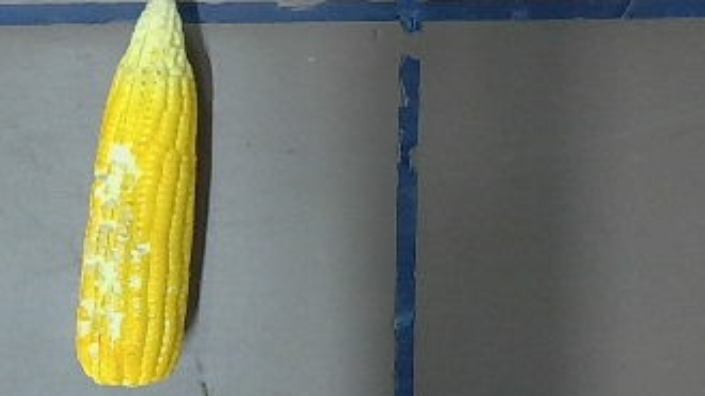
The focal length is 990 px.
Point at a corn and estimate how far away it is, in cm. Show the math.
Pixel: (140, 227)
Edge pixels: (94, 187), (194, 195)
Size in pixels = √((194 − 94)² + (195 − 187)²) = 100 px
Real size ≈ 4.7 cm
Distance from the camera = focal length × real size / size in pixels = 990 × 4.7 / 100 = 46.5 cm
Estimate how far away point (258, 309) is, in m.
0.501
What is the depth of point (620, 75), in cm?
47.4
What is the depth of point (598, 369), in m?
0.502
